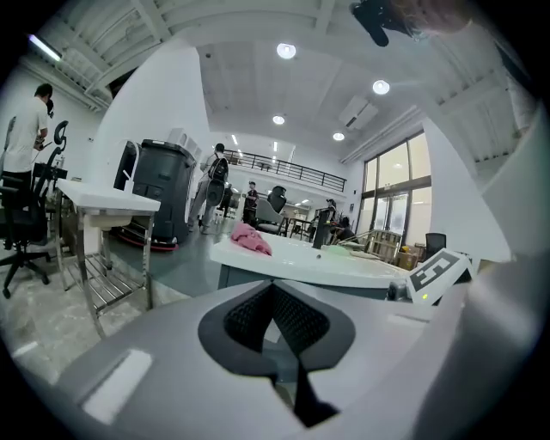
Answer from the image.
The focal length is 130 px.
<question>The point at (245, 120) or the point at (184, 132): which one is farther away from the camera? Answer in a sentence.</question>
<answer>I'd go with the point at (245, 120).</answer>
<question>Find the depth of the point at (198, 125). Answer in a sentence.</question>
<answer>The depth is 2.59 m.</answer>
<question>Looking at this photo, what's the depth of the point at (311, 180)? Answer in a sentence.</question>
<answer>Its depth is about 6.62 m.</answer>
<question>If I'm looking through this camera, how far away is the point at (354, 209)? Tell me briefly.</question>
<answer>Roughly 5.51 m.</answer>
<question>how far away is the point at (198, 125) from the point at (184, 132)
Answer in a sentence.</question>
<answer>I'd say 0.84 m.</answer>
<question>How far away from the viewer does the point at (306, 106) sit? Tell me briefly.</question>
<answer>Close to 4.52 m.</answer>
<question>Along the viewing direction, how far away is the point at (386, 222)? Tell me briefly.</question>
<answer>Maybe 3.79 m.</answer>
